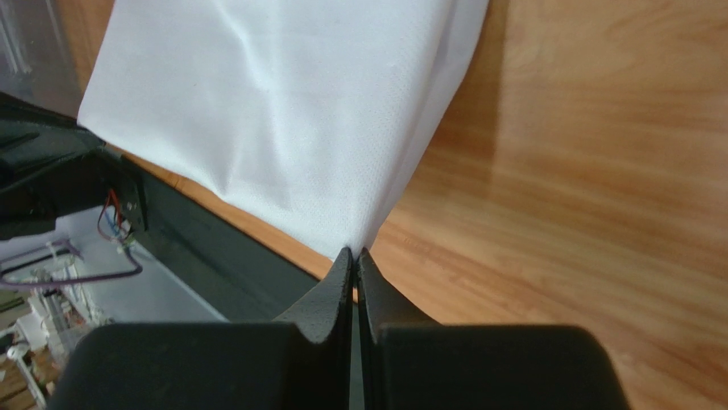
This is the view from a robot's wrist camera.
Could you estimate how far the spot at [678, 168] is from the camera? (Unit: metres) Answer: 0.120 metres
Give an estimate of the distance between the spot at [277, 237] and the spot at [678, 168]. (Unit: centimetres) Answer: 23.9 centimetres
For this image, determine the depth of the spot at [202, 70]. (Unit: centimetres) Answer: 21.5 centimetres
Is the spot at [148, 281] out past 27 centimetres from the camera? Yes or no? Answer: yes
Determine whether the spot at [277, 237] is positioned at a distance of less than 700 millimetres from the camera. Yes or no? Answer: yes
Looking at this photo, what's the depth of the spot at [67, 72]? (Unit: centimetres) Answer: 44.1 centimetres
